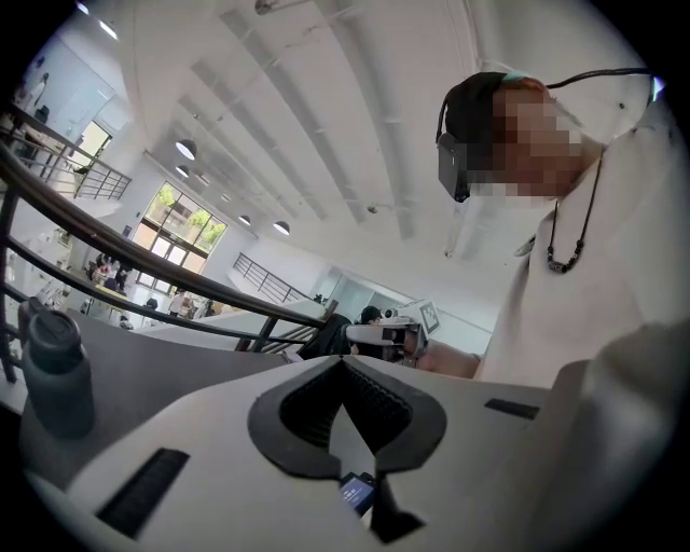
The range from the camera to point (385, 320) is 35 cm.
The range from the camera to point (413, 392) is 6 cm.
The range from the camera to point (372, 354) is 28 cm.
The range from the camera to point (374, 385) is 7 cm.
